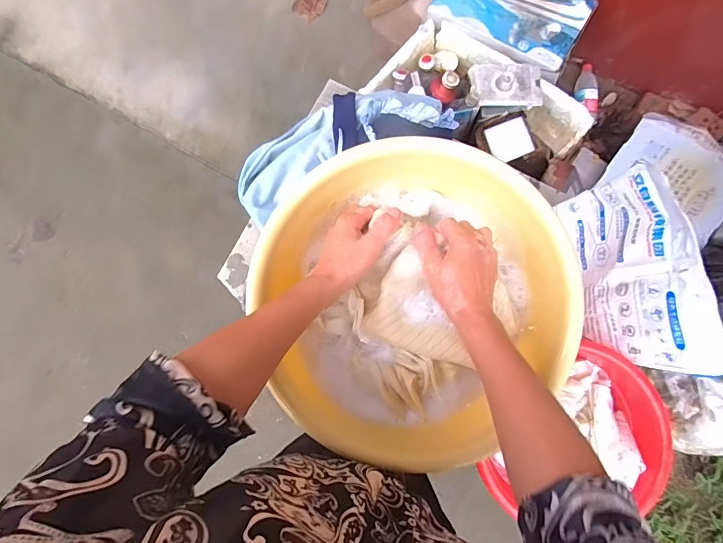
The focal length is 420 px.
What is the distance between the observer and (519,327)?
0.556 metres

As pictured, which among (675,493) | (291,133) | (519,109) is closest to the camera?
(291,133)

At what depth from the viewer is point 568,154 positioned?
149.5cm

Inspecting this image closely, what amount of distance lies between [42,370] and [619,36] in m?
2.252

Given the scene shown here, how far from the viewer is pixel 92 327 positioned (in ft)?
4.769

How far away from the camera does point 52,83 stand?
1602mm

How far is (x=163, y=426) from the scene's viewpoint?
1.061ft

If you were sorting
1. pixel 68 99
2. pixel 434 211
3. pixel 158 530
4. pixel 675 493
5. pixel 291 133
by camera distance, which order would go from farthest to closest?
pixel 68 99
pixel 675 493
pixel 291 133
pixel 434 211
pixel 158 530

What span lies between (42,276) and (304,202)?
1.392 meters

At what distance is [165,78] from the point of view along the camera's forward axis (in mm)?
1620

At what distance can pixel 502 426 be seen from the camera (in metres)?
0.396

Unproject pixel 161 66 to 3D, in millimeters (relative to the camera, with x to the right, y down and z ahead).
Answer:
(-768, -787, 1635)

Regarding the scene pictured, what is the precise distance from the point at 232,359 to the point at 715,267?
1.461 metres

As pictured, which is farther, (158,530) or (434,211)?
(434,211)

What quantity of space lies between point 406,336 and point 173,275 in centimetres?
120.4

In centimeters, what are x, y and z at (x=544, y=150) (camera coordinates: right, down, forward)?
(49.5, -32.5, 114.5)

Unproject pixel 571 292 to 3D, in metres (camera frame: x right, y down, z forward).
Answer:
(0.241, 0.024, 0.486)

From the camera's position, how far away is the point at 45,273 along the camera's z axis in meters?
1.455

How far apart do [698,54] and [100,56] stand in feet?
6.976

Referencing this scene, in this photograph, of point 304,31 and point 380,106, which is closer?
point 380,106

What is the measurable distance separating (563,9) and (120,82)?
1569mm

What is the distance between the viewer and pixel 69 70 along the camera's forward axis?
162.3cm
